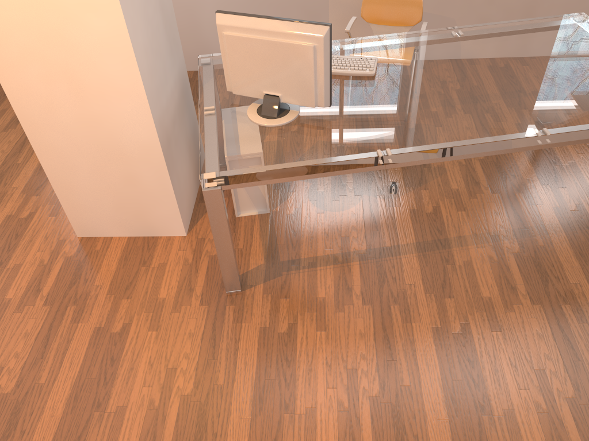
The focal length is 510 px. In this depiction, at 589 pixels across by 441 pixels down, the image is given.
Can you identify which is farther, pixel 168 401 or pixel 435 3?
pixel 435 3

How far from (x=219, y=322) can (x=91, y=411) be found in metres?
0.66

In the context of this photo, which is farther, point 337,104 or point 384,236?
point 384,236

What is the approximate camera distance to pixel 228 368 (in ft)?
7.42

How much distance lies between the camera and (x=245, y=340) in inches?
93.0

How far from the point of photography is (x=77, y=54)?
2120mm

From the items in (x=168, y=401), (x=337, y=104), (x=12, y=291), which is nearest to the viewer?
(x=168, y=401)

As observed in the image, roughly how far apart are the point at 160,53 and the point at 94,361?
1480 millimetres

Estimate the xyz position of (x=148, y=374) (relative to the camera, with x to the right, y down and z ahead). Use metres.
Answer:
(-0.65, 0.68, 2.26)

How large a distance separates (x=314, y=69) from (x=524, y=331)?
4.94 ft

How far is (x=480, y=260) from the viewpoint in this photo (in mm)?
2633

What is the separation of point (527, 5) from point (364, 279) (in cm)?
264

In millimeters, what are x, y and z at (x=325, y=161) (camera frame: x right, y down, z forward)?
(126, -243, 2084)

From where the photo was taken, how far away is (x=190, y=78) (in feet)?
13.6

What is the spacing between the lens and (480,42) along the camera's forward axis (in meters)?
2.76

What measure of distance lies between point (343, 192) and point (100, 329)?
1540mm

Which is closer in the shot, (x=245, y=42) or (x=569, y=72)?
(x=245, y=42)

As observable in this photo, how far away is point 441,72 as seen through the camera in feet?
8.37

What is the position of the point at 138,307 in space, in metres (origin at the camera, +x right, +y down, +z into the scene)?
(-0.77, 0.43, 2.53)

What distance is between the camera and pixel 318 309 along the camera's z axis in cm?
247

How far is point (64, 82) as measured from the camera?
2.22 meters

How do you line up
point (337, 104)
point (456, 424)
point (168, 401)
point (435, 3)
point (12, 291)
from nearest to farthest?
point (456, 424), point (168, 401), point (337, 104), point (12, 291), point (435, 3)

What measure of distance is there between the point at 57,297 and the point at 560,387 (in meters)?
2.39
